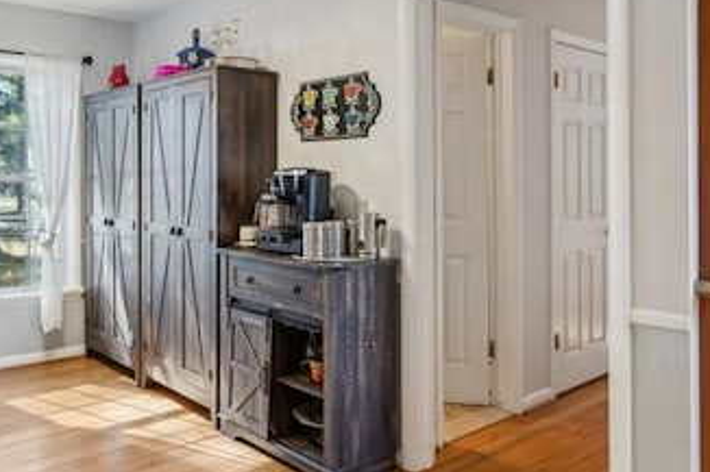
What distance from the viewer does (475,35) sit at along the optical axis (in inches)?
154

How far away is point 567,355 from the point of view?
4.37 metres

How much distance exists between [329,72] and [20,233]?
263 centimetres

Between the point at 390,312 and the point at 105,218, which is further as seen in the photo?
the point at 105,218

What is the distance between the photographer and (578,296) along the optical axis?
441 centimetres

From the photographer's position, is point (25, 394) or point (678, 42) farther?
point (25, 394)

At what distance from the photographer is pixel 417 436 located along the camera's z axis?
3128 mm

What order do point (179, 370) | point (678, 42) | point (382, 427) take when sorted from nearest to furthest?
point (678, 42)
point (382, 427)
point (179, 370)

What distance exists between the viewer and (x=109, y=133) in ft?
14.1

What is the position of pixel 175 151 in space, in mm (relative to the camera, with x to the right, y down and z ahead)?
(-1050, -496, 3719)

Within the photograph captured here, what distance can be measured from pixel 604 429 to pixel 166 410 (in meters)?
2.34

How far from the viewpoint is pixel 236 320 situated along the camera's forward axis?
132 inches

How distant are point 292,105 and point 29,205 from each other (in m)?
2.24

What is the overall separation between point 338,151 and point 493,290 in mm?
1296

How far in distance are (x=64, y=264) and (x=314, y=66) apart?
2507mm

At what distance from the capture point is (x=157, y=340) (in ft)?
13.1

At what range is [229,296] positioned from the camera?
3.41m

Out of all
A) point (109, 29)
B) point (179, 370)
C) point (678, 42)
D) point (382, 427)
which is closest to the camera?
point (678, 42)

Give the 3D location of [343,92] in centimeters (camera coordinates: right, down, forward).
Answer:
(-7, -72, 329)

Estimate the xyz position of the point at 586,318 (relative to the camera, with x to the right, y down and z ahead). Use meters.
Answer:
(1.40, 0.50, 4.51)

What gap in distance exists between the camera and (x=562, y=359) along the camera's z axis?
4.33 meters

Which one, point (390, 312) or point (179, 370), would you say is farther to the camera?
point (179, 370)

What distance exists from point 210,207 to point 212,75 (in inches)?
28.1
